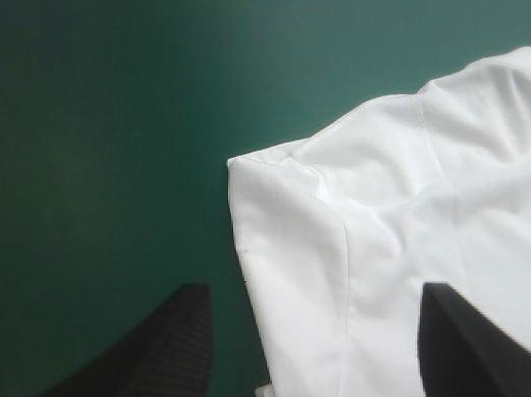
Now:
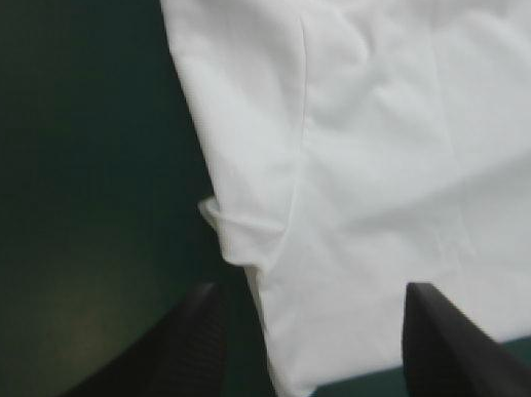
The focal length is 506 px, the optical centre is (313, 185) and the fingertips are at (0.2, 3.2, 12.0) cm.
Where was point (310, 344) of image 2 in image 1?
out of view
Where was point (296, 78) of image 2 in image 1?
[340, 272]
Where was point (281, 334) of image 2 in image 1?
out of view
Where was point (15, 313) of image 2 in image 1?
out of view
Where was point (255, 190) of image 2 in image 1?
[307, 379]
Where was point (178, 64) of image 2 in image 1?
[242, 260]
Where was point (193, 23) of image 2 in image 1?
[256, 226]
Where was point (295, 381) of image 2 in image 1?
out of view
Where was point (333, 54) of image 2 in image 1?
[371, 250]
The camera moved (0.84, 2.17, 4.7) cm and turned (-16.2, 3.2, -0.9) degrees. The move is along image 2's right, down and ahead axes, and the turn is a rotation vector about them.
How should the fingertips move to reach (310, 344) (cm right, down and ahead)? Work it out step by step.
Same point in image 1: out of view, so can't triangulate
Depth by eye ≈ 28.7 cm
Right of the camera = (x − centre x) × depth / focal length = (310 − 313) × 28.7 / 506 = -0.2 cm
Down from the camera = (y − centre y) × depth / focal length = (344 − 185) × 28.7 / 506 = 9.0 cm
From the fingertips = (right, down, depth) − fingertips = (-0.2, 9.0, 28.7) − (0.2, 3.2, 12.0) = (-0.4, 5.8, 16.7) cm
Would the fingertips close on that exact spot? no
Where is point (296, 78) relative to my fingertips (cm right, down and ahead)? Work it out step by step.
Same point in image 1: (340, 272)
Lens distortion: small
With the camera's turn undone = (340, 272) rotated by (16.2, -3.2, 0.9) degrees = (311, 128)
Shift in y = 128 − 78 = 50 px
Pixels from centre = 128 − 185 = -57 px
Depth = (focal length × move down − pixels from centre × move ahead) / shift = (506 × 2.17 − (-57) × 4.7) / 50 = (1098.02 − (-267.9)) / 50 = 1365.92 / 50 = 27.3 cm
Right of the camera = (x − centre x) × depth / focal length = (296 − 313) × 27.3 / 506 = -0.9 cm
Down from the camera = (y − centre y) × depth / focal length = (78 − 185) × 27.3 / 506 = -5.8 cm
From the fingertips = (right, down, depth) − fingertips = (-0.9, -5.8, 27.3) − (0.2, 3.2, 12.0) = (-1.1, -9.0, 15.3) cm
Would the fingertips close on that exact spot? no
